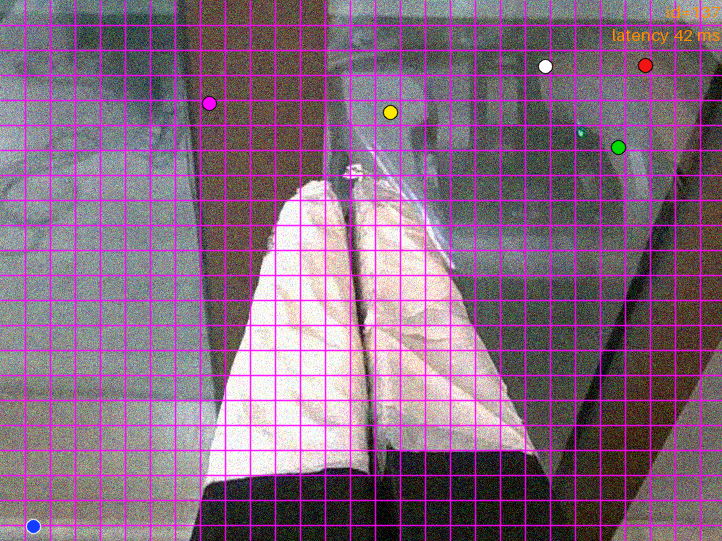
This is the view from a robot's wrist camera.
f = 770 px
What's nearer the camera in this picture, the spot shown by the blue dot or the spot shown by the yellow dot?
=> spot shown by the yellow dot
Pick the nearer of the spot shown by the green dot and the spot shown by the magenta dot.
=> spot shown by the magenta dot
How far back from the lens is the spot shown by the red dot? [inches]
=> 22.3
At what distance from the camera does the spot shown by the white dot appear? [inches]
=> 22.1
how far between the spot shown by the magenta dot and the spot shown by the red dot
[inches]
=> 12.4
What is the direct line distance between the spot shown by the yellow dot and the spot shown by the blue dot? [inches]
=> 32.3
